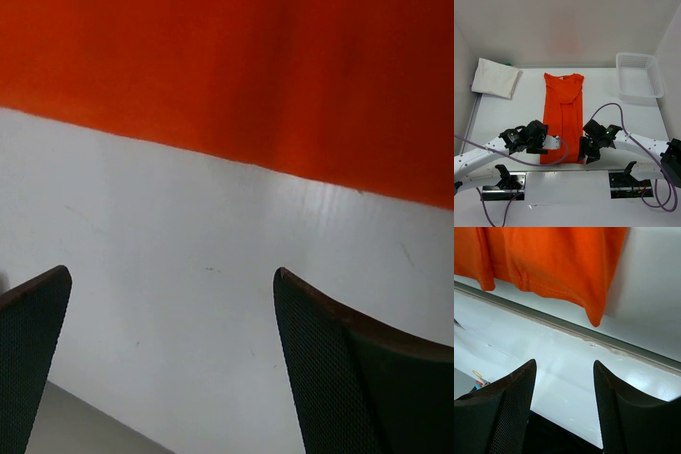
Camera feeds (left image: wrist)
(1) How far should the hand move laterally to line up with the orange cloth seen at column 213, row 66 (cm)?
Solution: 2.0 to the right
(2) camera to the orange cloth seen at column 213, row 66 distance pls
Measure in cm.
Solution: 19.4
